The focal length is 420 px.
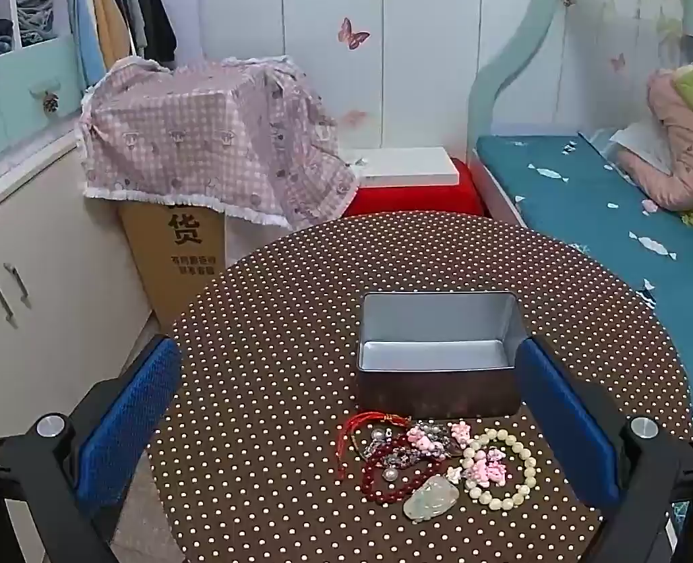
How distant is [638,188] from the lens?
1.23 metres

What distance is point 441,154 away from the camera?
1612mm

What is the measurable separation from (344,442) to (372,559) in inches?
4.21

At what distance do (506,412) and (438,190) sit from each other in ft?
4.00

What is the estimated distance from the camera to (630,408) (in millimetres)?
314

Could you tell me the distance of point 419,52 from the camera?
144.0 centimetres

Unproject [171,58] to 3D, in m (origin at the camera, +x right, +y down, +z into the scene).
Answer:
(-0.673, -0.823, 1.303)

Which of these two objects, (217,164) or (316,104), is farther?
(316,104)

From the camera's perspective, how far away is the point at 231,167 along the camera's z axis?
972mm

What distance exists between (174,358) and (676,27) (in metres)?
2.28

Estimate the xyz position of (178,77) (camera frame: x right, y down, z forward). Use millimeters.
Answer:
(-540, -628, 1120)

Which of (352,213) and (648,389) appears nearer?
(648,389)

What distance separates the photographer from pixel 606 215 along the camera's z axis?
1108 millimetres

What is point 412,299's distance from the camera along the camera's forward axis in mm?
377

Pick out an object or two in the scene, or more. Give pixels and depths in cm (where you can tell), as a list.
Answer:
- cream bead bracelet [510, 490]
- red stool [416, 192]: 146.1 cm
- dark red bead bracelet [383, 486]
- checked cloth [207, 139]: 95.9 cm
- teal mattress [605, 207]: 114.2 cm
- pale jade pendant [432, 499]: 27.6 cm

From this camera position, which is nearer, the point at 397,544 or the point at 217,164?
the point at 397,544

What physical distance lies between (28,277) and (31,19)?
2.399ft

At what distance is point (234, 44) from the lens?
4.644 feet
